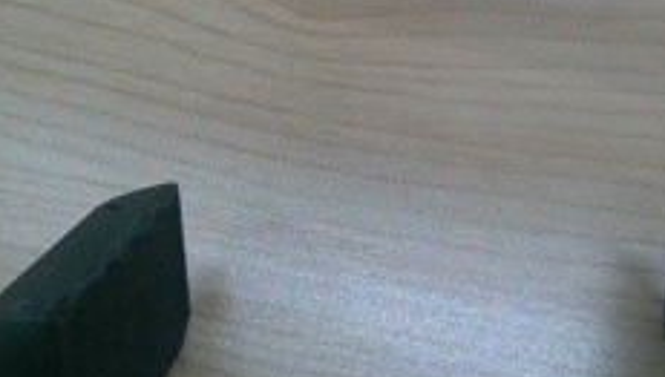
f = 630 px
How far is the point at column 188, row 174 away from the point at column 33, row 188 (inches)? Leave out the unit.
1.1
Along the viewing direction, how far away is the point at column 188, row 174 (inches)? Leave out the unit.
4.7
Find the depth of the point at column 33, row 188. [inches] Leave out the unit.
4.7
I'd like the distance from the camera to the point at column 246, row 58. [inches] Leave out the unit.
5.2
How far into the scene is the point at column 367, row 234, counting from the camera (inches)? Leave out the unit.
4.4
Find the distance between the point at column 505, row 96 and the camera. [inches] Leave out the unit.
4.9
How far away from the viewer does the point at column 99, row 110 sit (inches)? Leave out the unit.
5.0
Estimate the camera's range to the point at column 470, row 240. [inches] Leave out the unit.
4.3
